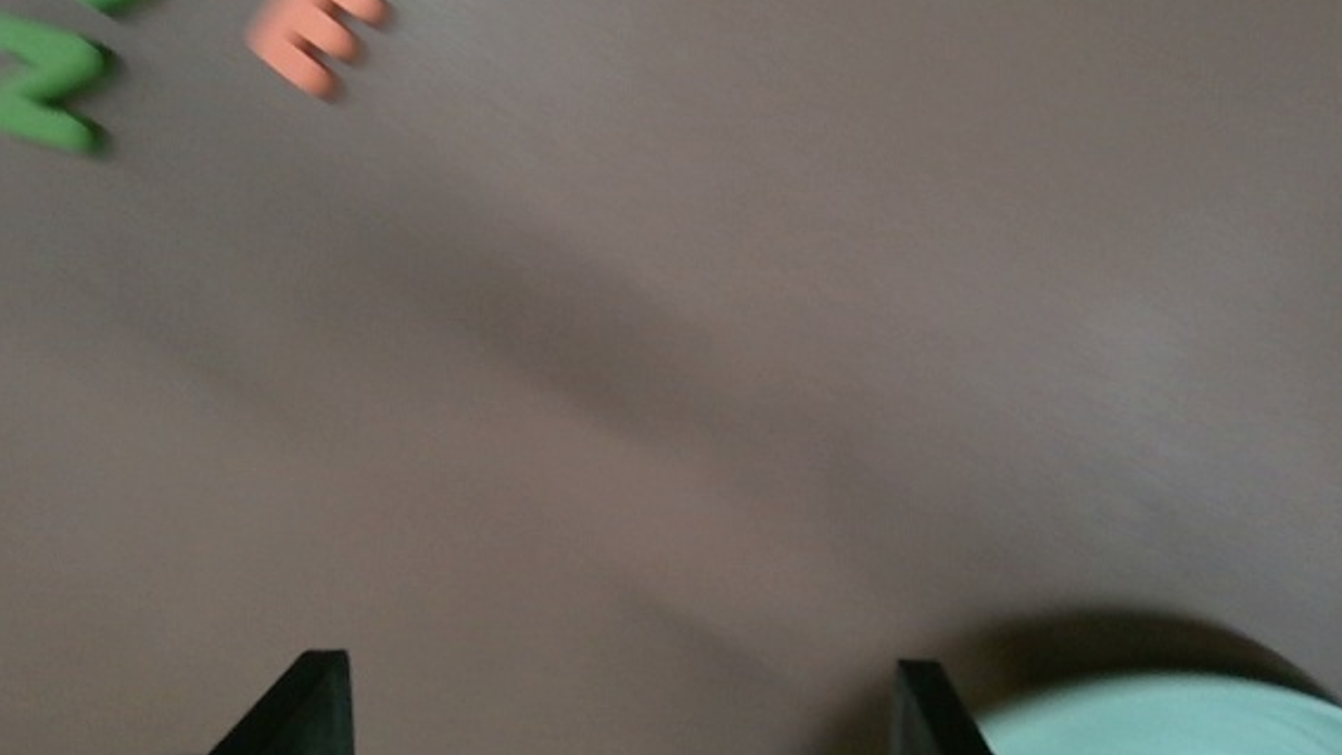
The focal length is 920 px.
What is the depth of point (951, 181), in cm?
24.3
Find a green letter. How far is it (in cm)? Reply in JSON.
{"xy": [65, 65], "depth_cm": 24.1}
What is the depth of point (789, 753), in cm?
26.8
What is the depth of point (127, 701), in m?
0.271
